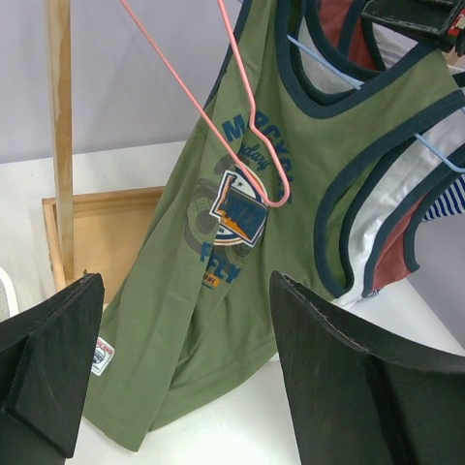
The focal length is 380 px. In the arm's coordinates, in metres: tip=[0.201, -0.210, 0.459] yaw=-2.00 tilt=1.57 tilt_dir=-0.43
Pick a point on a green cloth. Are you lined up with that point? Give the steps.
Green cloth: at (188, 328)
Where the gripper would land if lowered straight down: (111, 464)
Error right in the picture ≈ 0.081 m
Error up in the picture ≈ 0.156 m
Picture right, in the arm's axes = (cos(yaw), sin(yaw)) = (cos(-2.00), sin(-2.00)) = (-0.416, -0.909)
Picture up, in the arm's axes = (-sin(yaw), cos(yaw)) = (0.909, -0.416)
Move = error right × picture right + error up × picture up = 0.081 × (-0.416, -0.909) + 0.156 × (0.909, -0.416) = (0.108, -0.139) m
New position = tip + move = (0.201, -0.210) + (0.108, -0.139) = (0.309, -0.349) m
Distance to move = √(0.108² + (-0.139)²) = 0.176 m
Lined up (within 0.02 m)? 0.176 ≥ 0.02, so no
